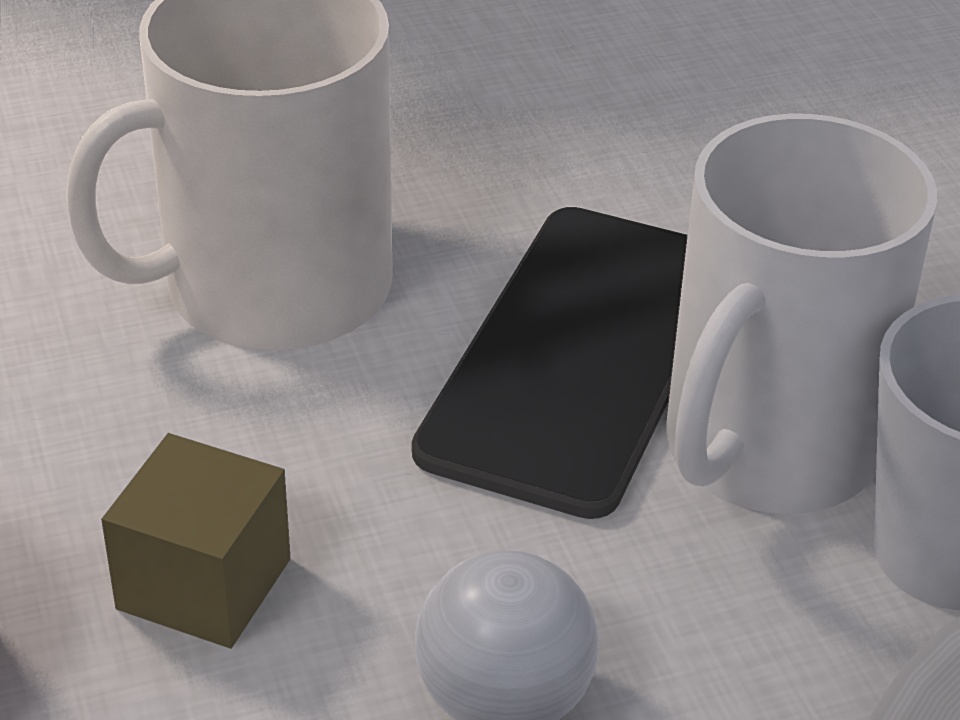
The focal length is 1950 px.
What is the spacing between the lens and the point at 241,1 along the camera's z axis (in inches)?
28.17

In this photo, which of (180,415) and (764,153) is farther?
(180,415)

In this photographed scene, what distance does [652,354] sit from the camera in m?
0.710

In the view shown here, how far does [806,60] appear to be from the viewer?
2.867ft

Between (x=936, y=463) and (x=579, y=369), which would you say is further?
(x=579, y=369)

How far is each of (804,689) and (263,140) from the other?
9.98 inches

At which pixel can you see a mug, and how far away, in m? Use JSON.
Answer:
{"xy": [792, 307], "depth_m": 0.603}

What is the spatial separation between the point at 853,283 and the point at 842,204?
0.234 ft

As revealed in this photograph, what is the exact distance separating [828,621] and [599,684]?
0.080 m

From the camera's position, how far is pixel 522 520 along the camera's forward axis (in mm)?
658

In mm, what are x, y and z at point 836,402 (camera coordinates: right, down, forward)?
(115, 14, 630)

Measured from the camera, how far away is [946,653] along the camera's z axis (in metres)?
0.590

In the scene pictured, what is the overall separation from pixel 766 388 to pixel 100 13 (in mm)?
412

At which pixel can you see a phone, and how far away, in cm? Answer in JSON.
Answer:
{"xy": [565, 368], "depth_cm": 70.3}

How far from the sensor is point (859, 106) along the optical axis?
0.847 m

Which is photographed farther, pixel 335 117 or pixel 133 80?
pixel 133 80

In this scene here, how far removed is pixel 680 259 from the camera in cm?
75.2

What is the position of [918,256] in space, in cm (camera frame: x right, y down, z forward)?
(13.7, -3.2, 60.8)

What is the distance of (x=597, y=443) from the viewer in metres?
0.674
